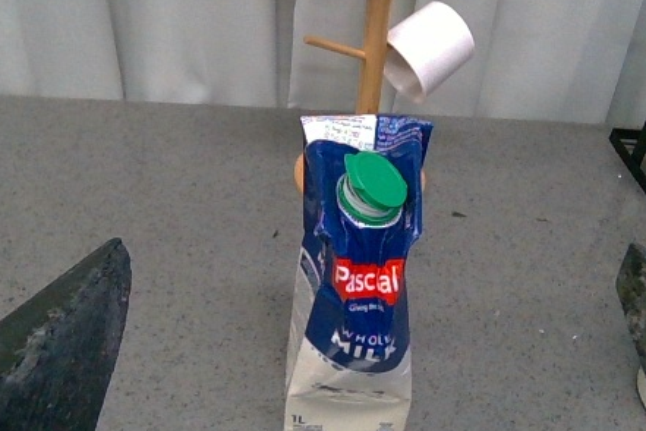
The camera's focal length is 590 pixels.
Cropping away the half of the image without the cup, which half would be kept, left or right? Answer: right
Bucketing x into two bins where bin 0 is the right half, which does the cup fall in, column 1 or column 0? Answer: column 0
